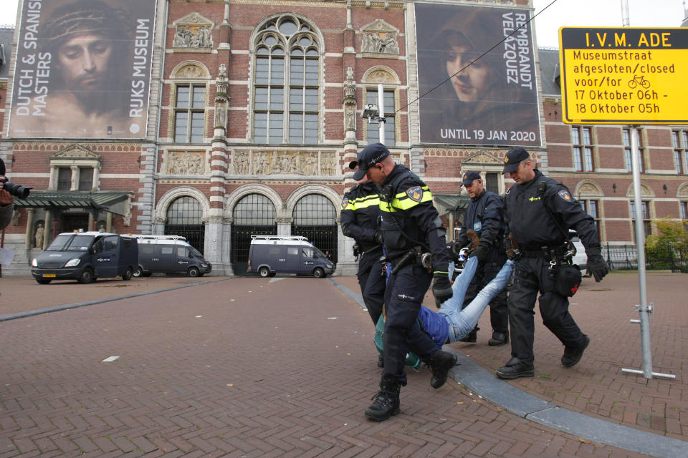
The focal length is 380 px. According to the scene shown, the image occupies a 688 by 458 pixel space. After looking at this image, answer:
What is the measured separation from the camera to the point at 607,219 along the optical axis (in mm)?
23562

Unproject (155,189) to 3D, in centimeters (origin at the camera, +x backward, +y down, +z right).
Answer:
(-1984, -202, -979)

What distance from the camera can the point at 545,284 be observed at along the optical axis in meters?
3.06

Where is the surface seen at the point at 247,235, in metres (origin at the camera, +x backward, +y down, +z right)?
(-20.64, 0.33, -5.20)

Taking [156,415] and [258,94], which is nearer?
[156,415]

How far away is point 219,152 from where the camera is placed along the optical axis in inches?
779

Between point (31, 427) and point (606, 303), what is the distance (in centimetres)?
872

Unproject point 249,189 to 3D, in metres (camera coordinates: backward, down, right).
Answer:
(-20.39, -2.08, -5.02)

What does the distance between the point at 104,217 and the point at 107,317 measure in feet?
50.7

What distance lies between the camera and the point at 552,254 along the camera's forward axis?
3.08m

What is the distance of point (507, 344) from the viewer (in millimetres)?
4242

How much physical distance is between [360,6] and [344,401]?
2413 cm

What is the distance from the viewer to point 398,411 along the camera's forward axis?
2393 millimetres

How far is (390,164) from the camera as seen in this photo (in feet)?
8.90

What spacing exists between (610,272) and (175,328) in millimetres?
22696

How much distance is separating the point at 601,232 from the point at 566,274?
24.7m

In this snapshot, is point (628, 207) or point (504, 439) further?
point (628, 207)

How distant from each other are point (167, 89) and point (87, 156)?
17.4 ft

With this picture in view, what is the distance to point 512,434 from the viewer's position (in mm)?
2084

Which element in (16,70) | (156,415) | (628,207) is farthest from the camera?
(628,207)

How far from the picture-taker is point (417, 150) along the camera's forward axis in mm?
20609

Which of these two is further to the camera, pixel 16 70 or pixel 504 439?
pixel 16 70

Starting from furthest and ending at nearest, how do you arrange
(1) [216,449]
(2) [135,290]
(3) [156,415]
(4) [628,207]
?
(4) [628,207] > (2) [135,290] > (3) [156,415] > (1) [216,449]
